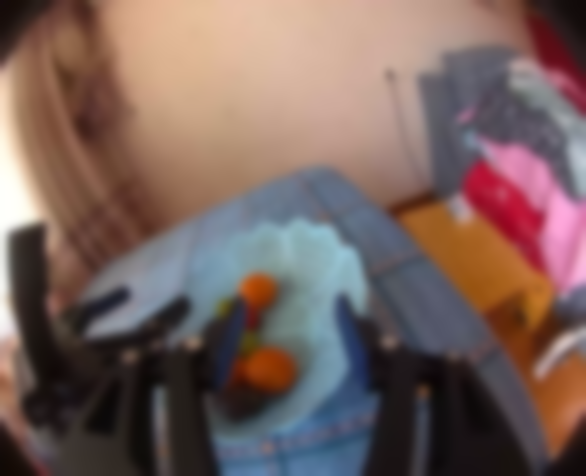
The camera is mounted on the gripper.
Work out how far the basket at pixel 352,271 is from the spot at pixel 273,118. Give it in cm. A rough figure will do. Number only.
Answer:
106
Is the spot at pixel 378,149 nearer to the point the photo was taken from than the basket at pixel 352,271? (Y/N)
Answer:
N
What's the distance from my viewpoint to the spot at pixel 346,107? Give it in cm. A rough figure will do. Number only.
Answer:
101
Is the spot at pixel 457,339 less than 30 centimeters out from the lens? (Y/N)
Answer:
Y
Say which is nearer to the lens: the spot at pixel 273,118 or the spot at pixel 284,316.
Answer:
spot at pixel 284,316
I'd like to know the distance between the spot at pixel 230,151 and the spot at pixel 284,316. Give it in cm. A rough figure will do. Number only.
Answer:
105
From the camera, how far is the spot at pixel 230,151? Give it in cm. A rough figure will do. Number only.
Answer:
106
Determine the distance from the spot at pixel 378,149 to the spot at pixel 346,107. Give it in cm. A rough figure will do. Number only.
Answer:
31
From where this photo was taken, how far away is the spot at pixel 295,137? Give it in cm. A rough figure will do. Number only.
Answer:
107
